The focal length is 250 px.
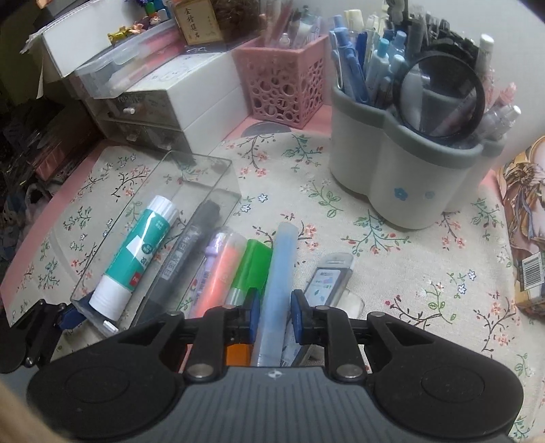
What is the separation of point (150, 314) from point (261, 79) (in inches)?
9.85

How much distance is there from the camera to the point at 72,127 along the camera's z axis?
41.1cm

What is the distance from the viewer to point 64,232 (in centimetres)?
23.8

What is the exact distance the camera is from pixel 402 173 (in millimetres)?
150

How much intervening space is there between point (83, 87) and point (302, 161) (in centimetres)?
28.7

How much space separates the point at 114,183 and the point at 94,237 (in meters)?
0.073

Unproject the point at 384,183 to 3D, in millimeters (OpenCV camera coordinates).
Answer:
(81, -39, 172)

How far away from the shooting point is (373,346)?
0.077 m

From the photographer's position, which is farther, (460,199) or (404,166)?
(460,199)

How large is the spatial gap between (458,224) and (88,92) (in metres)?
0.413

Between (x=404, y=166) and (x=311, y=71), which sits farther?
(x=311, y=71)

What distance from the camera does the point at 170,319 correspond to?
0.082 m

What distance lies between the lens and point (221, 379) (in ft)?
0.175

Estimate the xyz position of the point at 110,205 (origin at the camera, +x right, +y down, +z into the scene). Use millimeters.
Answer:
(-189, -36, 248)

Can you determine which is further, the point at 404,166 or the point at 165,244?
the point at 165,244

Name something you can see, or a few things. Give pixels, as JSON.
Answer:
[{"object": "pale blue marker", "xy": [278, 273]}]

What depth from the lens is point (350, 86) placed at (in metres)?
0.141

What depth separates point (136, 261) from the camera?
0.591 feet
